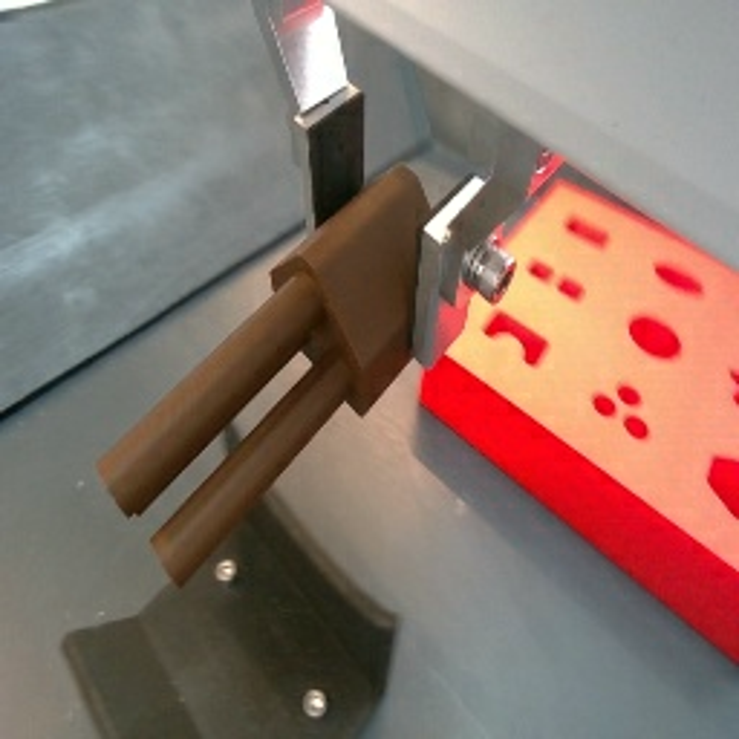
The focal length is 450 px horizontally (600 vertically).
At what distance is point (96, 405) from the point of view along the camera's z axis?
13.12 inches

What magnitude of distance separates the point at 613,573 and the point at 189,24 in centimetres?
48.9

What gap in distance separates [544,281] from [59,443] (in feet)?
1.21

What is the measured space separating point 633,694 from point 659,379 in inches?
5.83

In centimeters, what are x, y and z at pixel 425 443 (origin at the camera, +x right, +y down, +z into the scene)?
(4.7, 4.0, 32.7)

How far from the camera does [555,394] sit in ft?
0.94

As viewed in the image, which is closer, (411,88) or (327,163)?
(327,163)

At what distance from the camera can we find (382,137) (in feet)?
1.75

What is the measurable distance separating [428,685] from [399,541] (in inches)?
2.55

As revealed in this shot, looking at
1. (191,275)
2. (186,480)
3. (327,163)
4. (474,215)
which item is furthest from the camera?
(191,275)

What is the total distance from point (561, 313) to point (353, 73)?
33.4cm

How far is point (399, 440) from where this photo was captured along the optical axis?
32.7 cm

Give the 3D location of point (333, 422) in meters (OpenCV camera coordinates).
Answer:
(-0.021, 0.030, 0.333)

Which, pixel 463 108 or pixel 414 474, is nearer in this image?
pixel 414 474

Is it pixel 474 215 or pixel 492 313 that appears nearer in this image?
pixel 474 215

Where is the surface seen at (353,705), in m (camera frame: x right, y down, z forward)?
(-0.004, 0.129, 0.228)

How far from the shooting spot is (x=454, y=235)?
11.6cm

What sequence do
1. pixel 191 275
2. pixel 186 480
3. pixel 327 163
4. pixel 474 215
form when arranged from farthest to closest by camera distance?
pixel 191 275 → pixel 186 480 → pixel 327 163 → pixel 474 215

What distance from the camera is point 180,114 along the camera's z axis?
408 mm

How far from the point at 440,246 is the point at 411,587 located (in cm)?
19.7

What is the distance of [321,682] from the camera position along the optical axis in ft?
0.76

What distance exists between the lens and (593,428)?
0.27m

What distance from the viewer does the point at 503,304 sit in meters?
0.33
